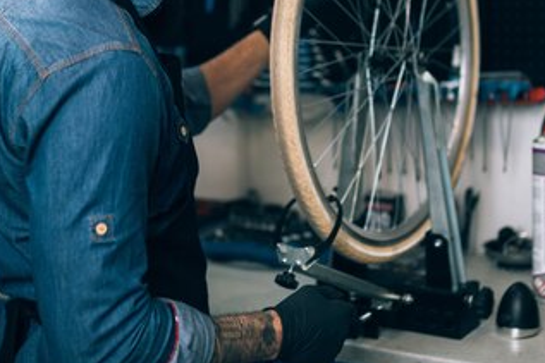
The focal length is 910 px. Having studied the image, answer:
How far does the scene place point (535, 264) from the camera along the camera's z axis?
1.82 m

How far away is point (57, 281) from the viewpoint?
107cm

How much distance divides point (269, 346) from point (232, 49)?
785mm

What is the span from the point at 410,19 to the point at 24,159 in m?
0.97

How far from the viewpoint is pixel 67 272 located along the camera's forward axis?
41.8 inches

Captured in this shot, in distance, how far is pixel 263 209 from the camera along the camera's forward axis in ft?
7.68

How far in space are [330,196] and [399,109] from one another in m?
0.73

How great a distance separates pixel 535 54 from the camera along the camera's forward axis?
6.78 feet

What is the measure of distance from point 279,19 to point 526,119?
3.14 ft

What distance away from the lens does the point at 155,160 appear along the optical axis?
1.16 m

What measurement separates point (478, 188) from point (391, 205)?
22 cm

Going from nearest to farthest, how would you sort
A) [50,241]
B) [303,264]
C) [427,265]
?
[50,241]
[303,264]
[427,265]

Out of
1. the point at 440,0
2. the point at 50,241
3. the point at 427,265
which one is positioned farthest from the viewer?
the point at 440,0

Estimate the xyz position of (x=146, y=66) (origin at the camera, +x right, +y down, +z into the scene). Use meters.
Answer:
(-0.15, -0.14, 1.13)

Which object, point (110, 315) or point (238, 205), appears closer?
point (110, 315)

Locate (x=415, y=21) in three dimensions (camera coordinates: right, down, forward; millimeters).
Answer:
(318, -356, 2017)

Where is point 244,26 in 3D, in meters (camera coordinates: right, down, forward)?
(-0.07, -0.40, 2.36)

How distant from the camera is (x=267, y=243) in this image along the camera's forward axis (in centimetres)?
216

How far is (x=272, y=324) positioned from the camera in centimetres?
136

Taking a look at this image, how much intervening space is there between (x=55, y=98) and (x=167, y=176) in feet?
0.76

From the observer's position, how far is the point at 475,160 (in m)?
2.20

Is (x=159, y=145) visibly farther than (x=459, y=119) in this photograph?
No

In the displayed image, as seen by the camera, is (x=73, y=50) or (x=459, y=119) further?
(x=459, y=119)
